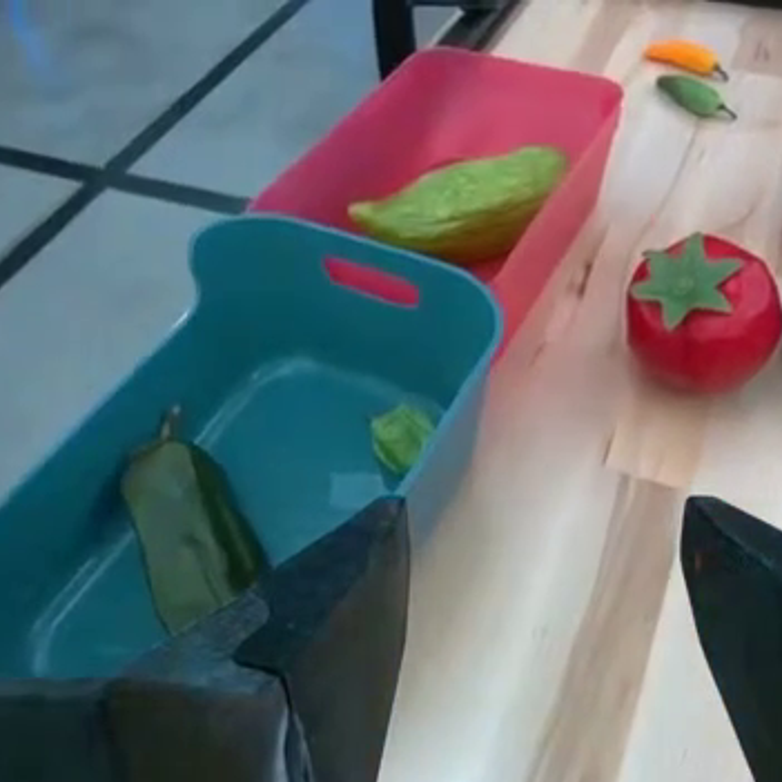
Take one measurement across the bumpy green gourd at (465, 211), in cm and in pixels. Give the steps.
Actual size: about 5.1 cm
Endpoints: (450, 165), (482, 260)
Size in the image = sqrt((482 - 450)^2 + (260 - 165)^2) = 100 px
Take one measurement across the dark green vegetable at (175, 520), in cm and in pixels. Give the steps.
Actual size: about 3.6 cm
Endpoints: (138, 539), (229, 493)
Size in the image = sqrt((229 - 138)^2 + (539 - 493)^2) = 102 px
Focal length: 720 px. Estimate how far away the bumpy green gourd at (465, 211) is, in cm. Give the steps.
Distance from the camera = focal length * actual size / size in the image = 720 * 5.1 / 100 = 36.7 cm
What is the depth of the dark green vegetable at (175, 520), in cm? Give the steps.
Distance from the camera = focal length * actual size / size in the image = 720 * 3.6 / 102 = 25.4 cm
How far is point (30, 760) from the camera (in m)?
0.04
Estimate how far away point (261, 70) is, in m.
2.18
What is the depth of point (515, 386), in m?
0.34
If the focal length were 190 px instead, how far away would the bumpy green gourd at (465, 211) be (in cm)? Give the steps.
Distance from the camera = focal length * actual size / size in the image = 190 * 5.1 / 100 = 9.7 cm
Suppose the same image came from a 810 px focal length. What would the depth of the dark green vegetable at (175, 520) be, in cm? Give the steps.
Distance from the camera = focal length * actual size / size in the image = 810 * 3.6 / 102 = 28.6 cm
